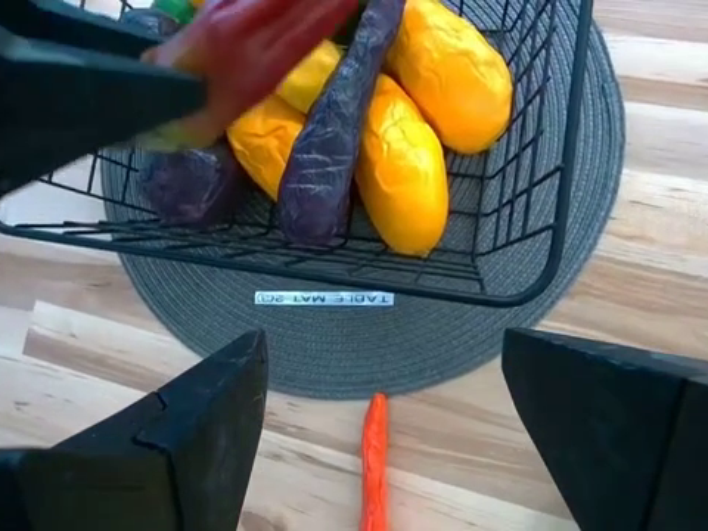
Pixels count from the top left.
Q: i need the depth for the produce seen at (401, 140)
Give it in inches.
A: About 10.5 in.
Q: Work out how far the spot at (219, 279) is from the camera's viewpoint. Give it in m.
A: 0.347 m or so.
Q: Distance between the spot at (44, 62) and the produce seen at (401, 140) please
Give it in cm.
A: About 17.8 cm apart.
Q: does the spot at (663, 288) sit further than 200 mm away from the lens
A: Yep.
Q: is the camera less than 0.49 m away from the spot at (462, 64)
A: Yep.
